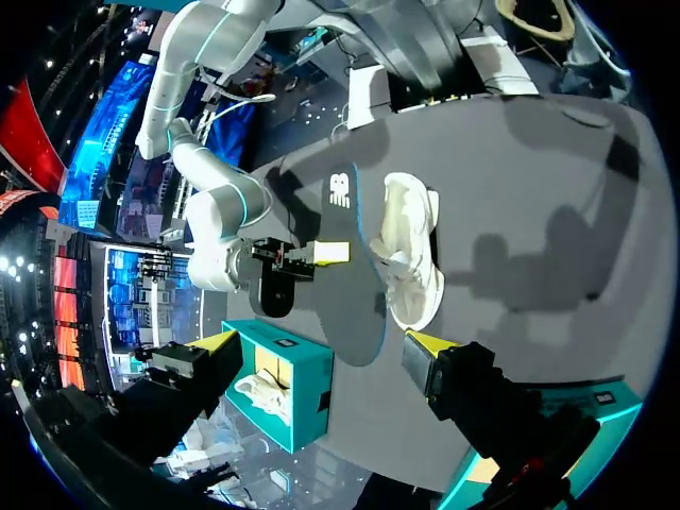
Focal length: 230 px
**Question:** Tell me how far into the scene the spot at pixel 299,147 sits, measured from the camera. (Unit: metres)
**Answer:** 1.965 m

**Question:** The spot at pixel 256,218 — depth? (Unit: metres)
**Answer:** 0.481 m

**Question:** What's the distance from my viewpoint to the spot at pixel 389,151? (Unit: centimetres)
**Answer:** 49.9 cm

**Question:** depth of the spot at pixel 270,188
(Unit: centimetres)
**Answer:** 80.7 cm

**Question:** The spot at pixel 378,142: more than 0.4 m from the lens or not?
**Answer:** yep

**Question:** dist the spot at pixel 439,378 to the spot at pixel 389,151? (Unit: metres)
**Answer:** 0.535 m

